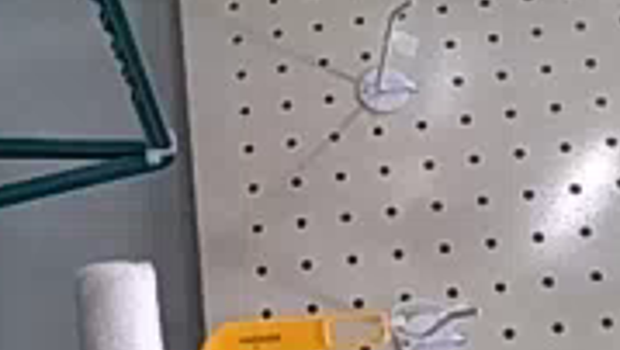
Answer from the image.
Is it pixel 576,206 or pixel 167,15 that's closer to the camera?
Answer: Pixel 576,206
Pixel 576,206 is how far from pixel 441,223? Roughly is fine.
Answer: 3 in
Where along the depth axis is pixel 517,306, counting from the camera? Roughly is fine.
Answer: 18 in
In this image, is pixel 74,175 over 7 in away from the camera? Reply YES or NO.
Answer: YES
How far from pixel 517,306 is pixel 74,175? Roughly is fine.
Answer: 11 in
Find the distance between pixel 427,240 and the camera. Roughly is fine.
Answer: 19 in
